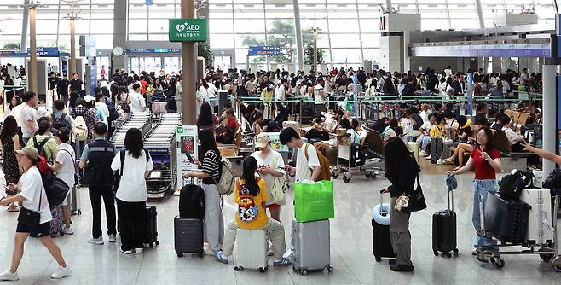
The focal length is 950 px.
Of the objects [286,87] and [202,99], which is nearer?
[202,99]

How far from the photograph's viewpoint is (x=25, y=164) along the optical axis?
9.23m

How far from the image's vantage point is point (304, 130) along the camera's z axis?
2056cm

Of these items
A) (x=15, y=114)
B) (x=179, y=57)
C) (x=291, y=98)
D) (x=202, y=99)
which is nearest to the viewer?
(x=15, y=114)

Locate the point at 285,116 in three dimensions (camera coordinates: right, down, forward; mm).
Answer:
(128, -707, 25906)

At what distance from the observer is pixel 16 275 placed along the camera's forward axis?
374 inches

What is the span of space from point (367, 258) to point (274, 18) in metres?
44.5

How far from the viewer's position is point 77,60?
129ft

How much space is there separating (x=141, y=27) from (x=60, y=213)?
4375 centimetres

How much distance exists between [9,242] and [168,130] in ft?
18.8

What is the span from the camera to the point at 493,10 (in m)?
55.1

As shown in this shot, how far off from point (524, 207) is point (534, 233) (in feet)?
0.98

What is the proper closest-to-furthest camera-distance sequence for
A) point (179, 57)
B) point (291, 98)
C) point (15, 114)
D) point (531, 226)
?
point (531, 226)
point (15, 114)
point (291, 98)
point (179, 57)

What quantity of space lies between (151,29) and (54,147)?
143ft

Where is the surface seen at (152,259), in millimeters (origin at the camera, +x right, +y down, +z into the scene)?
(-1409, 1287, 10453)

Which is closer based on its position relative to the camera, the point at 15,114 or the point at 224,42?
the point at 15,114

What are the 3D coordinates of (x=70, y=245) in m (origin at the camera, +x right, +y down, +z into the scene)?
(-2.48, 1.21, 11.24)

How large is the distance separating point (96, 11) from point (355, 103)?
3457cm

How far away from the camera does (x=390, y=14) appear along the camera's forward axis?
47219mm

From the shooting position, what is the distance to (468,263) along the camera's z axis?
10.1 metres

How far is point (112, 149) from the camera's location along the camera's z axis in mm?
11242

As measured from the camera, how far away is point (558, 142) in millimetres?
12789

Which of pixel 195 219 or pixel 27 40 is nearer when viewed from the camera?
pixel 195 219
